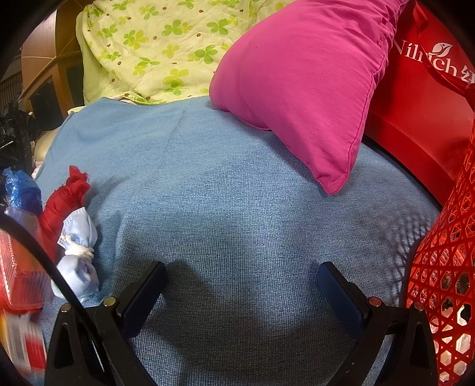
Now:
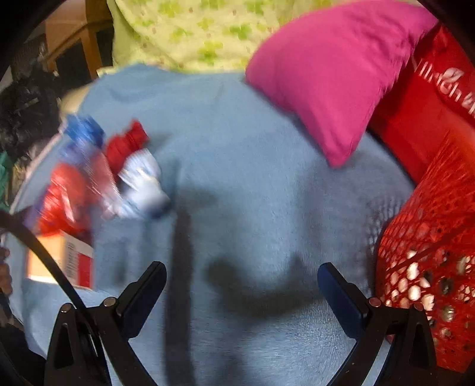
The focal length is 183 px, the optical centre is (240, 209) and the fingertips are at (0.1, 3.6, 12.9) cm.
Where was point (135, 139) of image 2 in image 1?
[73, 193]
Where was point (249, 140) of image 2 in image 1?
[211, 175]
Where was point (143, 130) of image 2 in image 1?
[85, 179]
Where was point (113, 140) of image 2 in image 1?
[51, 195]
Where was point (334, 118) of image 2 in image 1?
[320, 126]
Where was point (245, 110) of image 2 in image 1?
[208, 138]
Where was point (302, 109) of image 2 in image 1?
[277, 122]
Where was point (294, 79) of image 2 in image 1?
[262, 84]
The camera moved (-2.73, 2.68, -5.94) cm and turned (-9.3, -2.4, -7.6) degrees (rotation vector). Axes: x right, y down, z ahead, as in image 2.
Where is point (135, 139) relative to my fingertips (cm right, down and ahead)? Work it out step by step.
Match in image 1: (73, 193)
Lens distortion: too large to triangulate
Estimated depth ~ 19.5 cm
Right of the camera ~ -13.5 cm
Down from the camera ~ -8.9 cm
From the fingertips = (right, down, depth) - fingertips = (-13.5, -8.9, 19.5) - (0.1, 3.6, 12.9) = (-13.6, -12.5, 6.6) cm
If I closed now, would that point be between the fingertips? no
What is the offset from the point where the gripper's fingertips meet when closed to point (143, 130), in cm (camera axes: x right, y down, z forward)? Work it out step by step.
Match in image 1: (85, 179)
Lens distortion: too large to triangulate
Estimated depth ~ 20.2 cm
Right of the camera ~ -12.8 cm
Down from the camera ~ -10.4 cm
From the fingertips = (right, down, depth) - fingertips = (-12.8, -10.4, 20.2) - (0.1, 3.6, 12.9) = (-12.9, -14.0, 7.3) cm
If I closed now, would that point be between the fingertips? no
